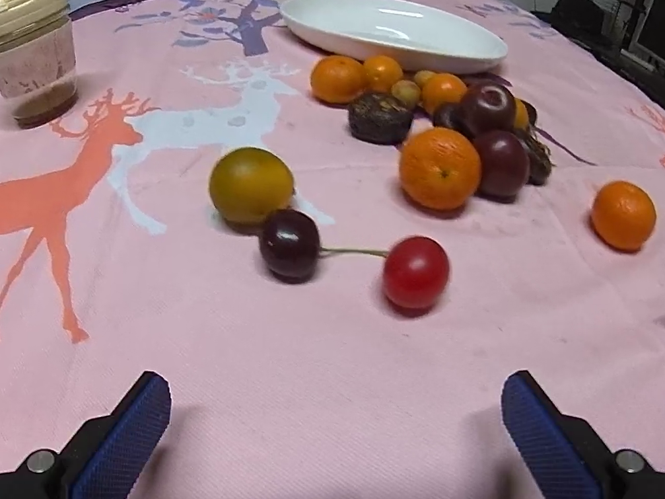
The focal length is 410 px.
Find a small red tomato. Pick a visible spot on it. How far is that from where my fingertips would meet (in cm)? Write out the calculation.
Where the fingertips would meet: at (334, 369), depth ≈ 13.1 cm
Small red tomato: at (415, 277), depth ≈ 15.8 cm
Ahead = object depth - fingertip depth = 15.8 - 13.1 = 2.7 cm
Right of the fingertips ≈ 3.2 cm
Down from the fingertips ≈ -2.9 cm
Distance = √(ahead² + right² + down²) = √(2.7² + 3.2² + (-2.9)²) = 5.1 cm
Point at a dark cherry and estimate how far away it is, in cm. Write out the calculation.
Position in the image: (291, 244)
Edge pixels: (279, 276), (300, 212)
Apparent size = √((300 - 279)² + (276 - 212)²) = 67 px
Physical size ≈ 2.9 cm
Depth = focal length × physical size / apparent size = 410 × 2.9 / 67 = 17.7 cm
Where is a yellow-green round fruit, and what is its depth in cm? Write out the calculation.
Position in the image: (250, 184)
Edge pixels: (215, 208), (282, 162)
Apparent size = √((282 - 215)² + (208 - 162)²) = 81 px
Physical size ≈ 3.8 cm
Depth = focal length × physical size / apparent size = 410 × 3.8 / 81 = 19.2 cm
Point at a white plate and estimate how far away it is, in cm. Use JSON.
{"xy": [360, 26], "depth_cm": 43.8}
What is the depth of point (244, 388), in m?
0.140
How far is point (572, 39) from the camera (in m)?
1.073
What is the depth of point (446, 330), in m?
0.164
